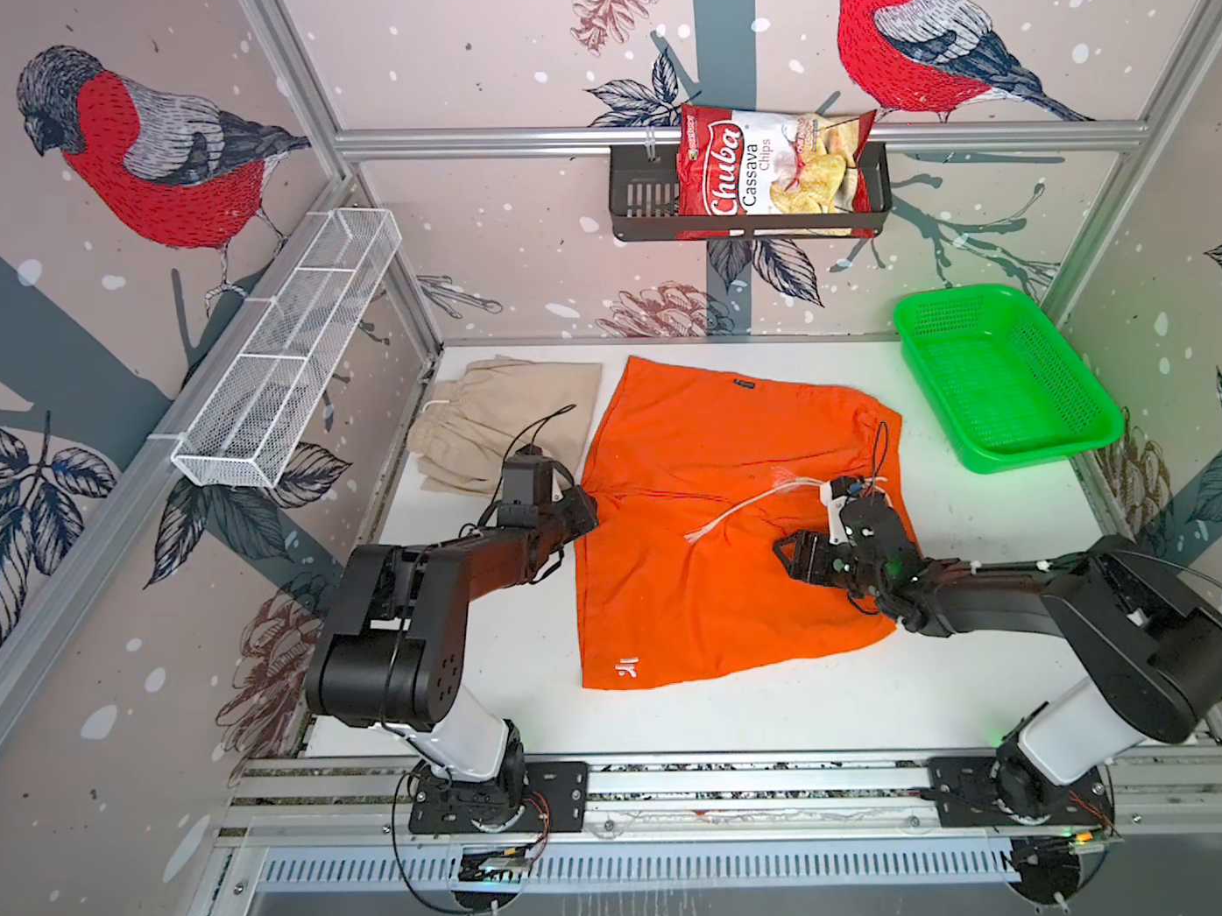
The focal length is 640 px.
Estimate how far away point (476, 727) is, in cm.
59.9
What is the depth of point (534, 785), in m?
0.75
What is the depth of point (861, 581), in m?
0.78
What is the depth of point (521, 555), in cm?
68.0
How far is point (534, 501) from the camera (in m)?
0.78
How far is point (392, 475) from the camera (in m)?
1.10
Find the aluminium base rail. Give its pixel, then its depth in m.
(827, 818), 0.733 m
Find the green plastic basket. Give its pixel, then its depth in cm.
(979, 359), 120.1 cm
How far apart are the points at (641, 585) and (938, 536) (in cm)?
45.4
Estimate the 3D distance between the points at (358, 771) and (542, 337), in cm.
76.8
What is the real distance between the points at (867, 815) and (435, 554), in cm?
58.4
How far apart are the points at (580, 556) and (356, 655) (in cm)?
48.7
